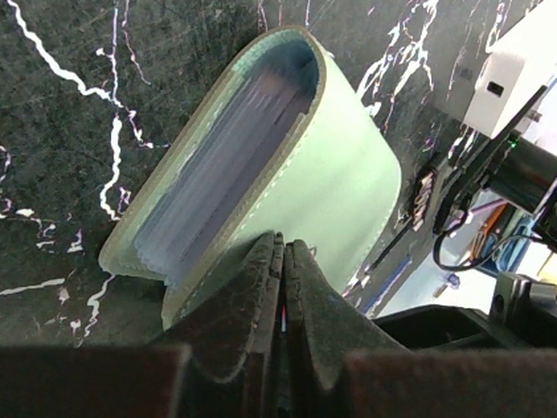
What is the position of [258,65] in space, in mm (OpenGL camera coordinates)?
(-5, 35, -139)

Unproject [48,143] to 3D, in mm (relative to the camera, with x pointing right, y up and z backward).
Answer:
(-43, 12, -107)

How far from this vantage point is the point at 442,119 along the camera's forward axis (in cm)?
33.5

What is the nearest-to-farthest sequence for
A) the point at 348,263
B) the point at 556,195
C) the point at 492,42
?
1. the point at 348,263
2. the point at 492,42
3. the point at 556,195

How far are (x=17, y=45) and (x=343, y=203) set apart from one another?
0.291 feet

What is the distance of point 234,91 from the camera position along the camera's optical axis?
0.139 meters

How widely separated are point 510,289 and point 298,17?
4.34 inches

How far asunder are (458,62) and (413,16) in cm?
9.7

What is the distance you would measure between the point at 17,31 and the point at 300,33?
6.7cm

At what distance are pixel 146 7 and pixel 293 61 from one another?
44 millimetres

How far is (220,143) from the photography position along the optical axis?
14.0 centimetres

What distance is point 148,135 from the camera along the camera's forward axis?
0.422 feet

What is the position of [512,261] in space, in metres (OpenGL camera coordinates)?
(0.392, -0.087, -0.953)

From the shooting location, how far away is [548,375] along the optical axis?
33mm

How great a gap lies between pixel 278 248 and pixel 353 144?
3.3cm

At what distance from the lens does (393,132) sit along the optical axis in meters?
0.273

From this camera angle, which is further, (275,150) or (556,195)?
(556,195)

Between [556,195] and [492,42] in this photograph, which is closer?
[492,42]

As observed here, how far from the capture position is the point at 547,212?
1.721ft

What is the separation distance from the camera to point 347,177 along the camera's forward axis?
14.8cm

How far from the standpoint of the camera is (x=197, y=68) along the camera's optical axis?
12.9 cm

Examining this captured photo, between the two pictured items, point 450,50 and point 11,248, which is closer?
point 11,248

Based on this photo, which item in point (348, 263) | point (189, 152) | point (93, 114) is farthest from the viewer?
point (348, 263)
